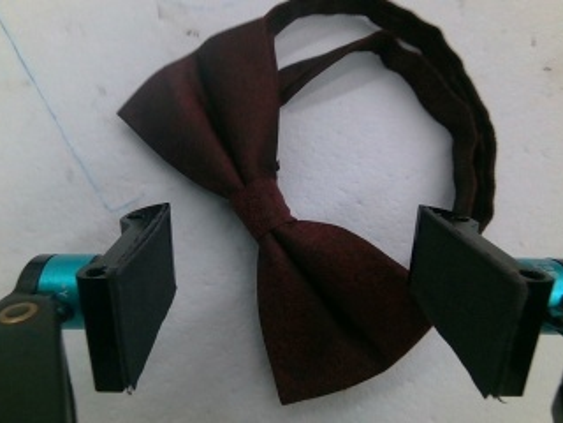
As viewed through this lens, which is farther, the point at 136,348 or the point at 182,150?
the point at 182,150

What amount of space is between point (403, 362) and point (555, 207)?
86 millimetres

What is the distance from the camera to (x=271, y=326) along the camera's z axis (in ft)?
0.396

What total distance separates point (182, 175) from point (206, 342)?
0.059 metres

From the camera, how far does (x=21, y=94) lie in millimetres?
135

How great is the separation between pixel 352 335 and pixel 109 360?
75mm

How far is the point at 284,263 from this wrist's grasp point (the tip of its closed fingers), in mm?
8

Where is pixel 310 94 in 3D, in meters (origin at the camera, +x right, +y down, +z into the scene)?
(0.011, -0.046, 0.150)

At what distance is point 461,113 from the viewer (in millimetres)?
146

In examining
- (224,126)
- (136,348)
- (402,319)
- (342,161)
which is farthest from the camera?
(342,161)

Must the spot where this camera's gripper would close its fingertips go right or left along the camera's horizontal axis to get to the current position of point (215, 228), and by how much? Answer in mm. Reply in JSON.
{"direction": "left", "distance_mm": 25}

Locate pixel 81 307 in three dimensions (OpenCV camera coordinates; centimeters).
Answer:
(-3.5, 1.7, 6.5)

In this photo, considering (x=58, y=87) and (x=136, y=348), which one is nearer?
(x=136, y=348)

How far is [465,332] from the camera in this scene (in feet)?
0.259

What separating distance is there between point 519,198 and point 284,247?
102 mm

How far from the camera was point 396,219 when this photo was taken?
146 mm

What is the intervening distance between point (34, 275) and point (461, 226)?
91 millimetres

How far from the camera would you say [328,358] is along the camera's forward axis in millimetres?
119

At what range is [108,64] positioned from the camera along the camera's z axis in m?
0.141

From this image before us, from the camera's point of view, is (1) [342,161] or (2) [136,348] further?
(1) [342,161]

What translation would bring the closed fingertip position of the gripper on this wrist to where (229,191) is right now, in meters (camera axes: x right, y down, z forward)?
(-0.019, -0.014, 0.009)

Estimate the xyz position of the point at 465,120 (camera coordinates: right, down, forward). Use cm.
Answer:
(6.8, -3.4, 14.6)

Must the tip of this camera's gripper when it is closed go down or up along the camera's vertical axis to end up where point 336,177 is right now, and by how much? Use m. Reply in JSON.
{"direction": "up", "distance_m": 0.020}

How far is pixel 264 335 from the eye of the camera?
12.3 cm

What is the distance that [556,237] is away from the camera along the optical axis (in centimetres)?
15.3

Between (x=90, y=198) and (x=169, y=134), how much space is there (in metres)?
0.037

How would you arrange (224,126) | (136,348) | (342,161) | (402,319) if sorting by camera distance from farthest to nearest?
(342,161), (224,126), (402,319), (136,348)
